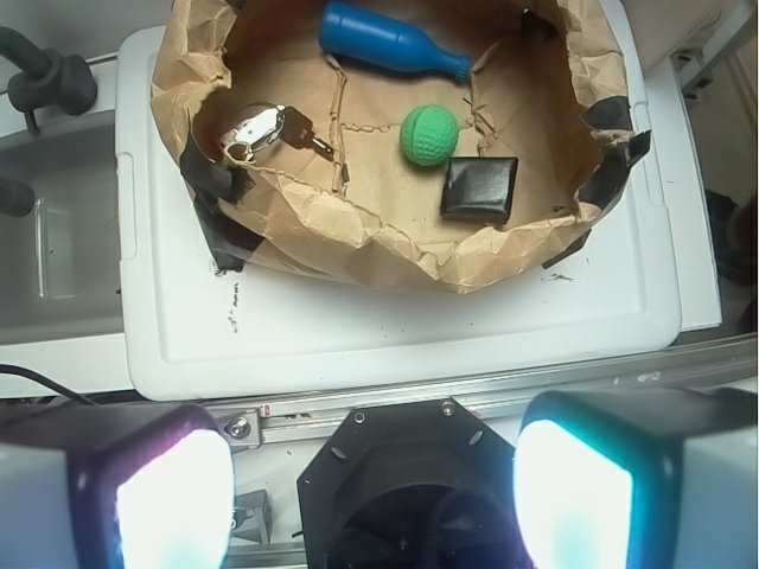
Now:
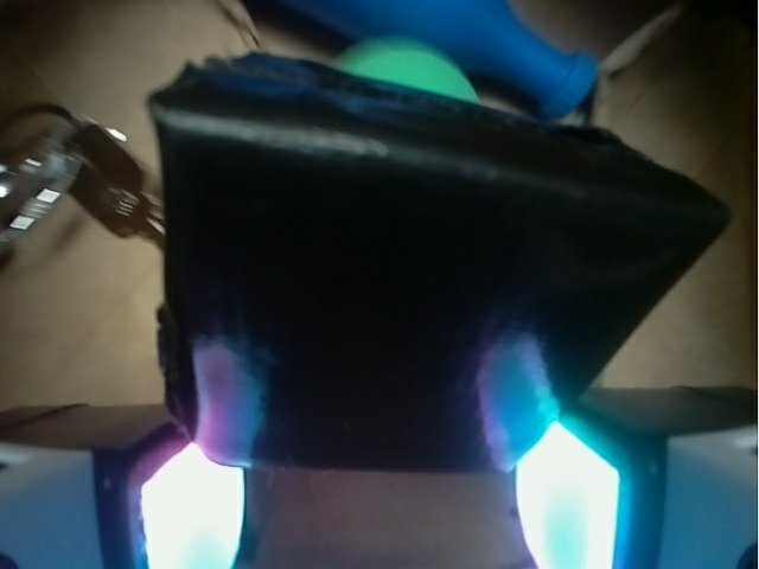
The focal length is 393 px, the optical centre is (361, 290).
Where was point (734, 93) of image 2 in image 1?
[539, 69]
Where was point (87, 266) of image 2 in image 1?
[286, 160]
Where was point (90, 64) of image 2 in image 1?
[277, 85]
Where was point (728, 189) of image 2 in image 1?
[536, 110]
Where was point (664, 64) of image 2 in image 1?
[504, 63]
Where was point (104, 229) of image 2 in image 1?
[291, 146]
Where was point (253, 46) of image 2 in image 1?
[341, 76]
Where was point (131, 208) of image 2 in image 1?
[303, 135]
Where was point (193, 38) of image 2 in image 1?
[317, 74]
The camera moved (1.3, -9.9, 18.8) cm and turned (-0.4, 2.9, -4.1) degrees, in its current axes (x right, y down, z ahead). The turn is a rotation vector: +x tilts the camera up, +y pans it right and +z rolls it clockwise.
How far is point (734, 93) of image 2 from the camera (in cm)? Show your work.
In image 1: (539, 69)
Lens distortion: too large to triangulate
Depth by eye ≈ 11.2 cm
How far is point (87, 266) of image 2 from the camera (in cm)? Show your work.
In image 1: (286, 160)
Lens distortion: too large to triangulate
Depth by eye ≈ 10.7 cm
